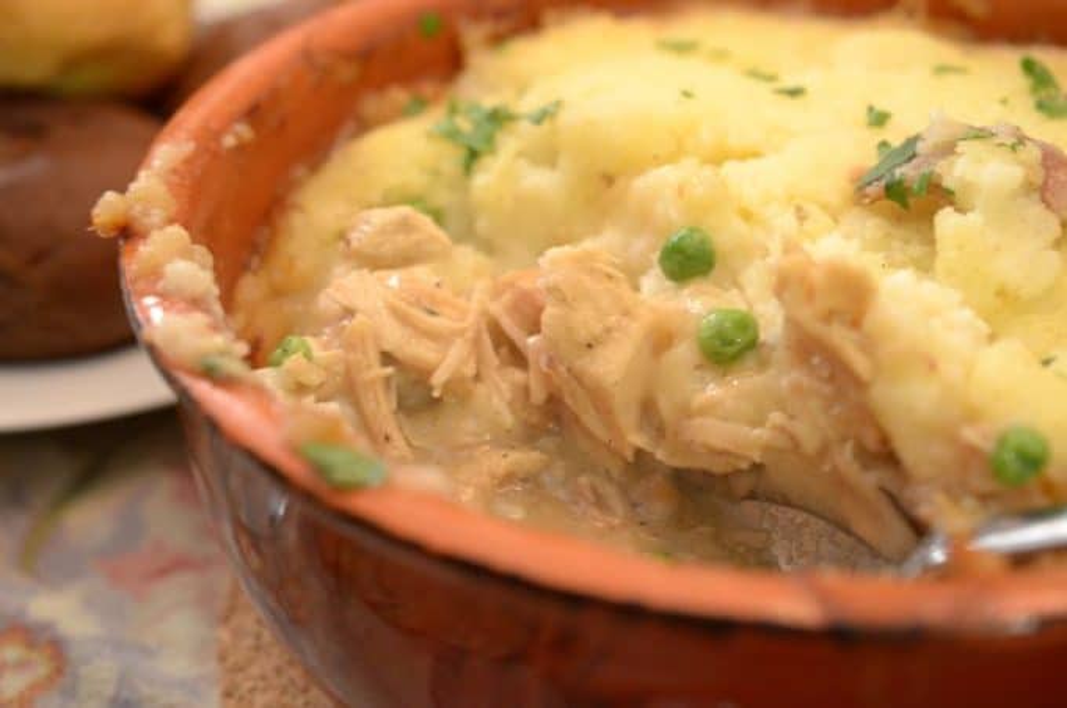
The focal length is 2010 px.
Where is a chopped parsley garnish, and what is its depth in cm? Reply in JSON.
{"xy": [484, 126], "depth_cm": 32.3}
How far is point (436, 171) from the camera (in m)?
0.319
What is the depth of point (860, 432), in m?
0.249
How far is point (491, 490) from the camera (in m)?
0.268
